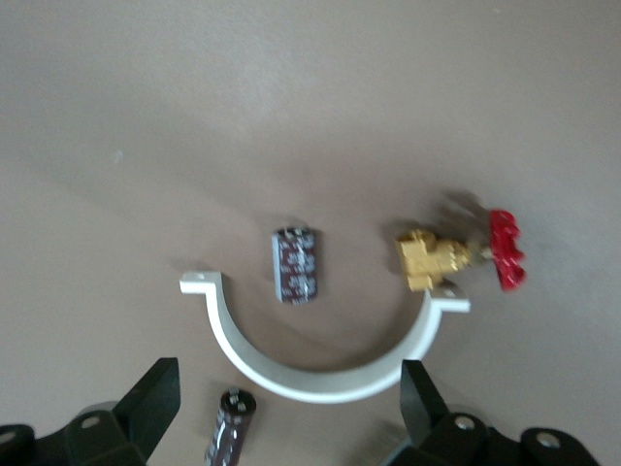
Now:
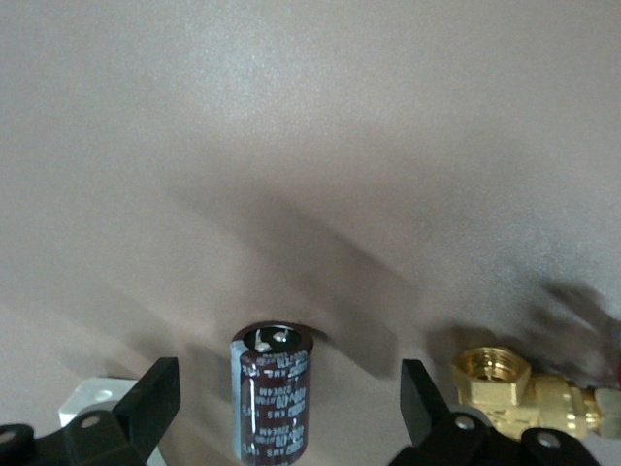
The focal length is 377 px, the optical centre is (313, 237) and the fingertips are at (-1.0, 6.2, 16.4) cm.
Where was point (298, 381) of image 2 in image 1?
[310, 252]
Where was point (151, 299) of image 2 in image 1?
[224, 220]
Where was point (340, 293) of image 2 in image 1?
[331, 208]
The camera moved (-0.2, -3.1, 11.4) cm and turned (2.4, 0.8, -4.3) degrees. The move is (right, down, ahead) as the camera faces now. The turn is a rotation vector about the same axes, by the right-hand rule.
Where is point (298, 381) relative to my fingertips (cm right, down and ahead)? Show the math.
Same point in image 1: (310, 252)
Lens distortion: small
With the camera's turn undone = (310, 252) rotated by (-2.4, -0.8, 4.3) degrees = (303, 267)
Disparity in y = 267 - 381 = -114 px
Pixels from centre = 267 - 237 = 30 px
Depth = (focal length × move down - pixels from centre × move ahead) / disparity = (377 × (-3.1) - 30 × 11.4) / (-114) = (-1168.7 - 342) / (-114) = -1510.7 / (-114) = 13.3 cm
Right of the camera = (x - centre x) × depth / focal length = (298 - 313) × 13.3 / 377 = -0.5 cm
Down from the camera = (y - centre y) × depth / focal length = (381 - 237) × 13.3 / 377 = 5.1 cm
Offset = (right, down, depth) - fingertips = (-0.5, 5.1, 13.3) - (-1.0, 6.2, 16.4) = (0.5, -1.1, -3.1) cm
Would closing now pinch that exact spot? maybe
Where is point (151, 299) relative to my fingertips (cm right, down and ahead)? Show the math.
Same point in image 1: (224, 220)
Lens distortion: small
With the camera's turn undone = (224, 220) rotated by (-2.4, -0.8, 4.3) degrees = (219, 229)
Disparity in y = 229 - 299 = -70 px
Pixels from centre = 229 - 237 = -8 px
Depth = (focal length × move down - pixels from centre × move ahead) / disparity = (377 × (-3.1) - (-8) × 11.4) / (-70) = (-1168.7 - (-91.2)) / (-70) = -1077.5 / (-70) = 15.4 cm
Right of the camera = (x - centre x) × depth / focal length = (151 - 313) × 15.4 / 377 = -6.6 cm
Down from the camera = (y - centre y) × depth / focal length = (299 - 237) × 15.4 / 377 = 2.5 cm
Offset = (right, down, depth) - fingertips = (-6.6, 2.5, 15.4) - (-1.0, 6.2, 16.4) = (-5.6, -3.7, -1.0) cm
Would closing now pinch that exact spot? no
